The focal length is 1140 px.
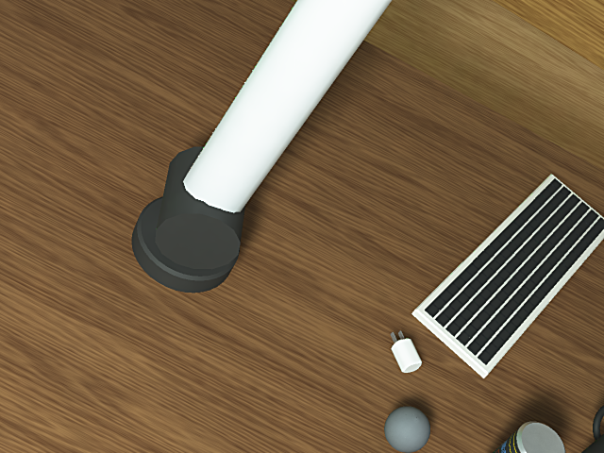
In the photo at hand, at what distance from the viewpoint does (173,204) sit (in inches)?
53.49

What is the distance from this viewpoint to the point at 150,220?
1.44 m

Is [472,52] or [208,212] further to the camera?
[472,52]

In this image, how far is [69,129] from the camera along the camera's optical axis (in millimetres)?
1532

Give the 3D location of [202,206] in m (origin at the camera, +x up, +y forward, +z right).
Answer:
(0.024, 1.344, -0.118)

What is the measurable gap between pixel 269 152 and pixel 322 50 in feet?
0.54

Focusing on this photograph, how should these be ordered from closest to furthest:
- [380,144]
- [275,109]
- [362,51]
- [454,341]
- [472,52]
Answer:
[275,109]
[454,341]
[380,144]
[362,51]
[472,52]

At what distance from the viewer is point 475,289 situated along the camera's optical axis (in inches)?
63.35

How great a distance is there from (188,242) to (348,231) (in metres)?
0.31

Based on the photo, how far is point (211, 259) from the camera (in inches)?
54.99

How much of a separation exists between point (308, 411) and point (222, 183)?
305mm

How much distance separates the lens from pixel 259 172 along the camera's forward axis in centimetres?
130.9

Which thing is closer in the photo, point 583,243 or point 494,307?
point 494,307

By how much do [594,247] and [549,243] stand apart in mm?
86

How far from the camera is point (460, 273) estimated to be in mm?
1622

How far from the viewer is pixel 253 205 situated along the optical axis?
1573 millimetres

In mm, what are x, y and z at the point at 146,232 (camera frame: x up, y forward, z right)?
(-8, 1428, -195)
